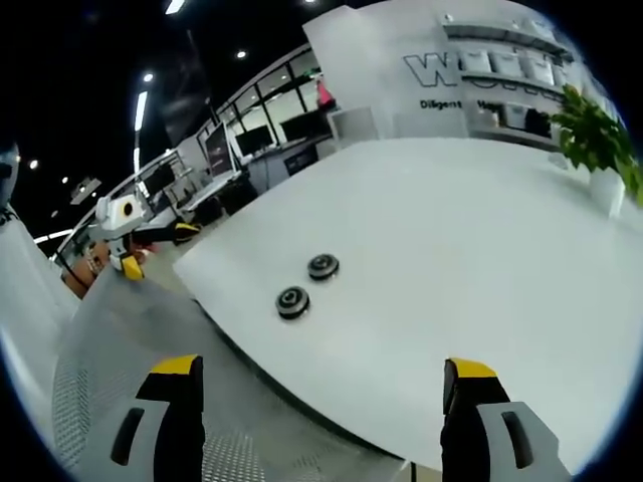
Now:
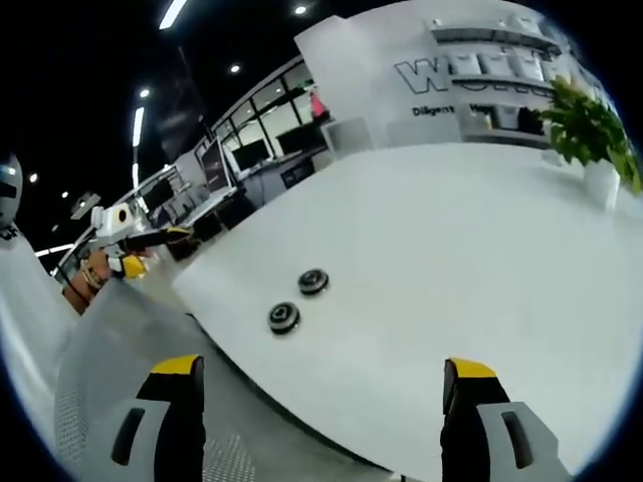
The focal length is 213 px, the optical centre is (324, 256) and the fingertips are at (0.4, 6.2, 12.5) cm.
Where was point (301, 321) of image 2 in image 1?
[310, 306]
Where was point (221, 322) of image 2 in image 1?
[226, 309]
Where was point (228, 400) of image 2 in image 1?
[231, 386]
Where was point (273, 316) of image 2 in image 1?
[283, 300]
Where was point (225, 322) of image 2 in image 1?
[230, 309]
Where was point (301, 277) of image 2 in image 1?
[311, 262]
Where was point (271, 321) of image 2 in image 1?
[280, 306]
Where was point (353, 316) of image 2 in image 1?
[364, 303]
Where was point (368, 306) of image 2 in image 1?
[379, 294]
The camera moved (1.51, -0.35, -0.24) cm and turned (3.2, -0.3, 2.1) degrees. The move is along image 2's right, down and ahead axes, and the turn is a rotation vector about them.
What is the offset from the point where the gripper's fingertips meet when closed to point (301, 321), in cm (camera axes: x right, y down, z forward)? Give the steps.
In image 1: (310, 306)
Lens distortion: too large to triangulate
Depth: about 26.0 cm
Right of the camera: about -2.9 cm
Down from the camera: about 8.2 cm
Offset = (right, down, depth) - fingertips = (-2.9, 8.2, 26.0) - (0.4, 6.2, 12.5) = (-3.3, 2.0, 13.5) cm
Between the fingers? no
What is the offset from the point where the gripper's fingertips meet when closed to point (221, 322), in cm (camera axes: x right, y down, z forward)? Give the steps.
In image 1: (226, 309)
Lens distortion: too large to triangulate
Depth: about 30.7 cm
Right of the camera: about -16.7 cm
Down from the camera: about 10.9 cm
Offset = (right, down, depth) - fingertips = (-16.7, 10.9, 30.7) - (0.4, 6.2, 12.5) = (-17.1, 4.7, 18.2) cm
Between the fingers? no
